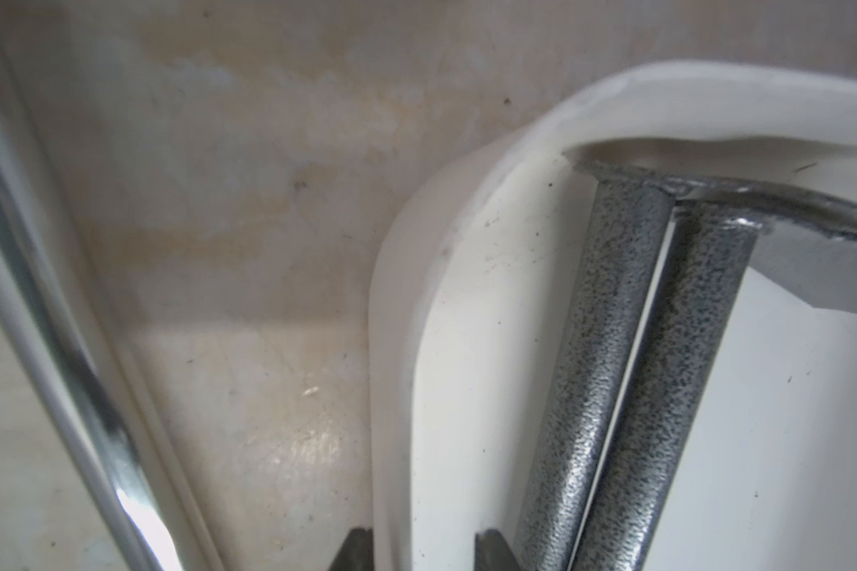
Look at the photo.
Up/down (gripper camera) from the gripper's centerline to the speckled rough-coated shaft at (631, 205): up
the speckled rough-coated shaft at (631, 205) along-axis offset from fingertips: 5.9 cm
lateral correction for the speckled rough-coated shaft at (631, 205): right
